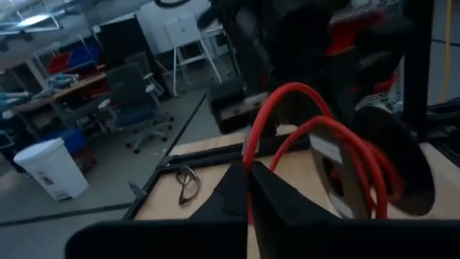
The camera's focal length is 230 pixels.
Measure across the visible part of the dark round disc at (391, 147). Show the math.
True size ≈ 6.6 cm
Opposite edges: (368, 106), (428, 212)
Size in pixels = √((428 − 368)² + (212 − 106)²) = 122 px
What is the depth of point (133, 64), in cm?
300.6
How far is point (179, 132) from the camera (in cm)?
314.9
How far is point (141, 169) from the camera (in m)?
2.52
